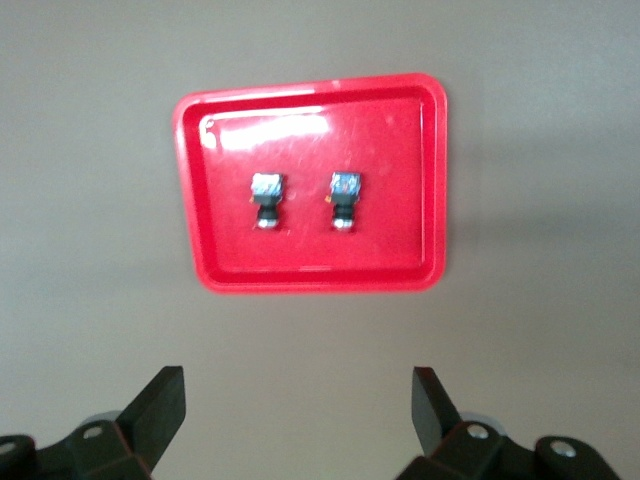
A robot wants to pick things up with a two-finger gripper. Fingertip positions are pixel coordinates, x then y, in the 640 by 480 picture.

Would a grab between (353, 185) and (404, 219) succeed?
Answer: No

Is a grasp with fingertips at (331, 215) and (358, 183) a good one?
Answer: No

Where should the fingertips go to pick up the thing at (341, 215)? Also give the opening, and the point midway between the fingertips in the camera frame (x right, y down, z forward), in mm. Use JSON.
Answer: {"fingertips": [[323, 198], [366, 201]], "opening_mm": 55, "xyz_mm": [28, -58, 504]}

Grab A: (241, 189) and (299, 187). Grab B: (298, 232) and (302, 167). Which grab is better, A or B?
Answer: A

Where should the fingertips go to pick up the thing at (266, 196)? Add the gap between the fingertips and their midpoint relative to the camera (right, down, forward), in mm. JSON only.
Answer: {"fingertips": [[247, 195], [289, 202]], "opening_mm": 58, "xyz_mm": [-72, -61, 515]}

